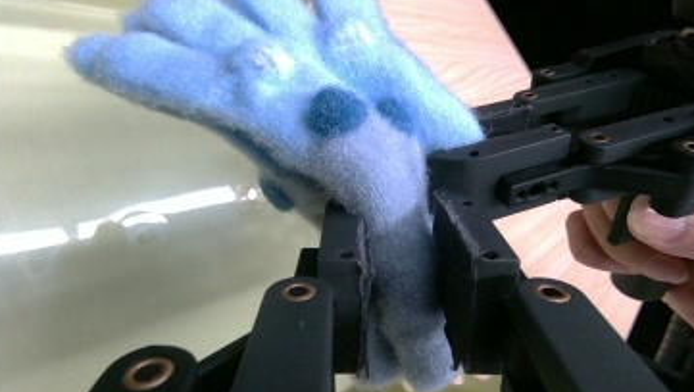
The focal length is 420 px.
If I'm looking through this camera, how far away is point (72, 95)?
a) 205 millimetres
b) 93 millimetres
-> a)
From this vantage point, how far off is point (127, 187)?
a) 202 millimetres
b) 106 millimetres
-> a)
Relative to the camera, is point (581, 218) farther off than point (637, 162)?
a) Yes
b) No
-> a)
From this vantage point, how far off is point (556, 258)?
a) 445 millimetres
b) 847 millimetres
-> a)
